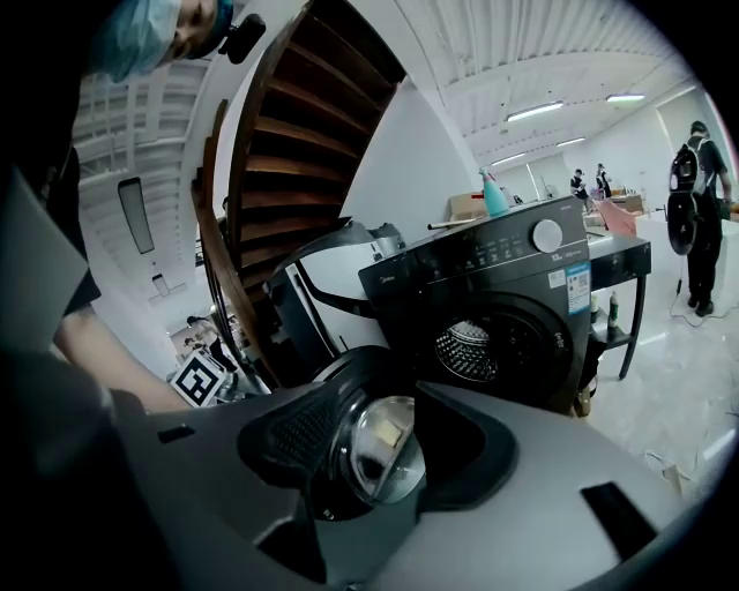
Operator: does the surface at x=246, y=231 exceed 50 cm in distance from the camera
Robot: yes
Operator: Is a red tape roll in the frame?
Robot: no
Operator: distance from the staircase located at x=312, y=140 to the surface at x=344, y=322? No need to be exact.
Robot: 143 cm
Operator: Depth estimate for the surface at x=373, y=278, please. No need to be exact.
Robot: 51 cm
